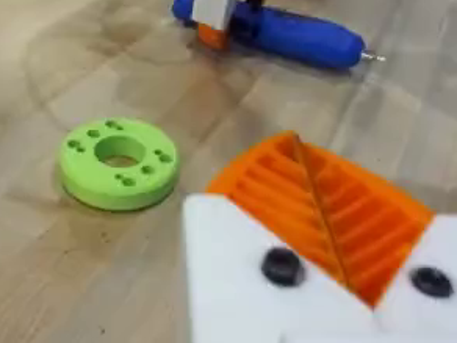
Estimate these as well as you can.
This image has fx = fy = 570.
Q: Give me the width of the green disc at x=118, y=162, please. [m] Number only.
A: 0.084
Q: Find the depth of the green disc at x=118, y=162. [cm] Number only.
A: 43.7
